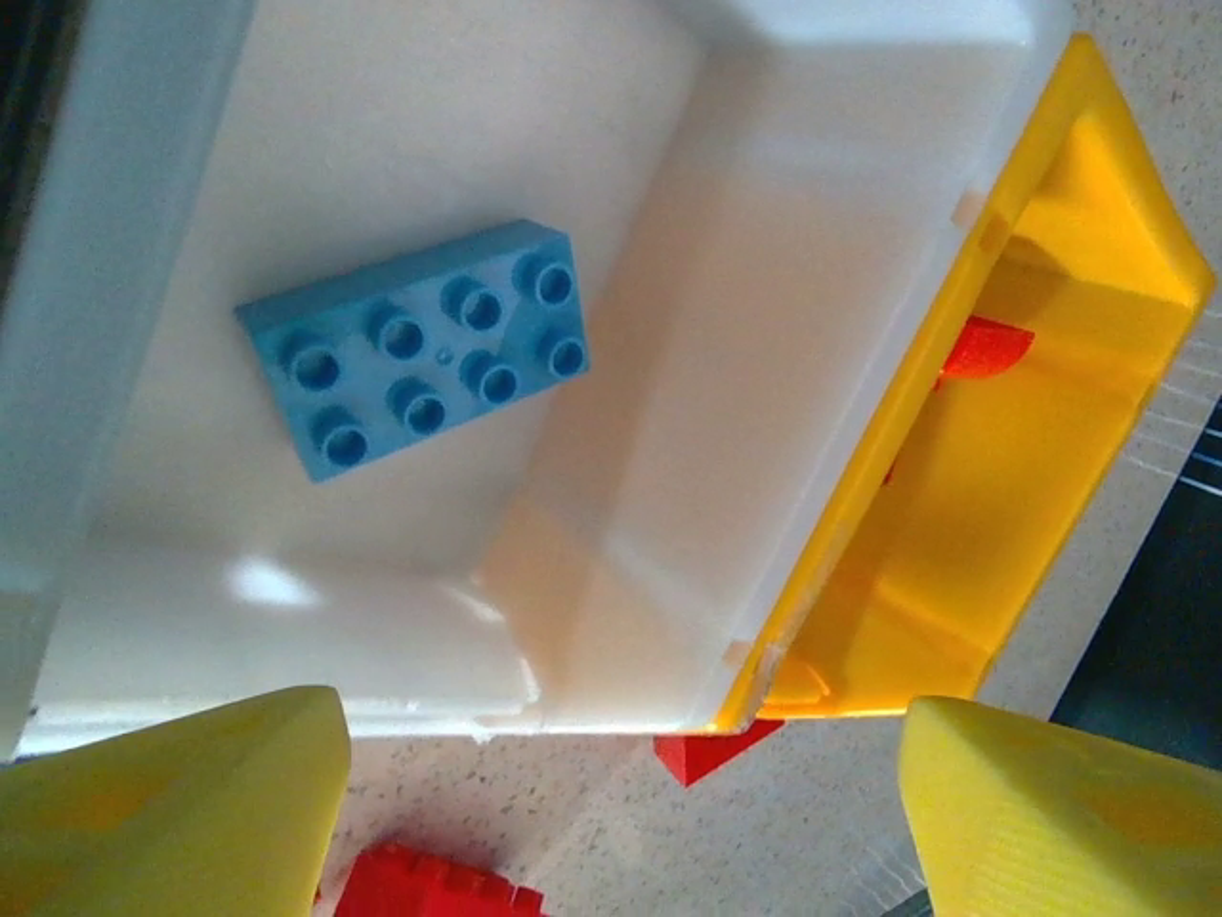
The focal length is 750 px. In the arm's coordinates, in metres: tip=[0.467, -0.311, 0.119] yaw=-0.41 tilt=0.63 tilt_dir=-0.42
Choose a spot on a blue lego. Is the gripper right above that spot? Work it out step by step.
Blue lego: at (388, 354)
Spot straight below the gripper: (362, 443)
Gap right in the picture: about 0.001 m
Gap up in the picture: about 0.028 m
Picture right, in the arm's axes = (cos(yaw), sin(yaw)) = (cos(-0.41), sin(-0.41)) = (0.917, -0.399)
Picture up, in the arm's axes = (-sin(yaw), cos(yaw)) = (0.399, 0.917)
Move = gap right * picture right + gap up * picture up = 0.001 * (0.917, -0.399) + 0.028 * (0.399, 0.917) = (0.012, 0.025) m
Goal = tip + move = (0.467, -0.311) + (0.012, 0.025) = (0.479, -0.286) m
Distance to move = sqrt(0.012^2 + 0.025^2) = 0.028 m
Lined up (within 0.02 m)? 0.028 >= 0.02, so no
